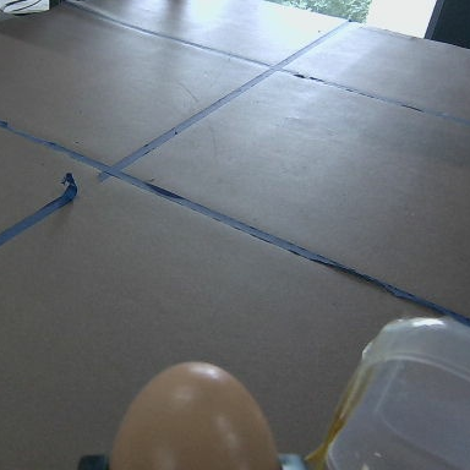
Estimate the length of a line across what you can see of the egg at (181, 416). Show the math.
True size ~ 3.9 cm
Opposite edges: (125, 416), (264, 416)
Size in the image = 264 - 125 = 139 px
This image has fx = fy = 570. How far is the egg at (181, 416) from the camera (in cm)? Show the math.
Depth = focal length * true size / size in the image = 570 * 3.9 / 139 = 16.0 cm
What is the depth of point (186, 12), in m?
1.060
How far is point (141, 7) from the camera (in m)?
1.064
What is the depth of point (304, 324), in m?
0.374
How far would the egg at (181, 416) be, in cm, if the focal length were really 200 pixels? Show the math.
Depth = focal length * true size / size in the image = 200 * 3.9 / 139 = 5.6 cm
